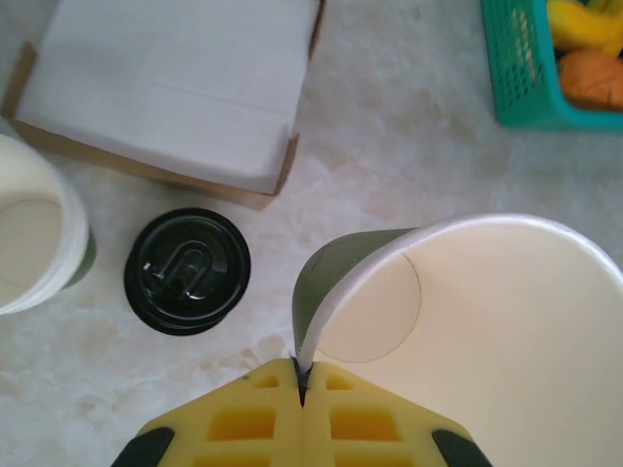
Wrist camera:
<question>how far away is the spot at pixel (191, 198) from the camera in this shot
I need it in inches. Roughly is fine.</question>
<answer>14</answer>
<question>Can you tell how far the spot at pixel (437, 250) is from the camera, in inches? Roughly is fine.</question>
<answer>6</answer>
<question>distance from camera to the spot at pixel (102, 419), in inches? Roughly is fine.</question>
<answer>13</answer>
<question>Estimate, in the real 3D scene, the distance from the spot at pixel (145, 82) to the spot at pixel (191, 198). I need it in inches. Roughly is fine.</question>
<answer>4</answer>
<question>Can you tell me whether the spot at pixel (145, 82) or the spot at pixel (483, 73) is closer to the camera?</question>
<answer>spot at pixel (145, 82)</answer>
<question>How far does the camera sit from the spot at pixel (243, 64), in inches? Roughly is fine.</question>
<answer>14</answer>
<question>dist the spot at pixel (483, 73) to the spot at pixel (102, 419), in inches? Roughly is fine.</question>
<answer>21</answer>
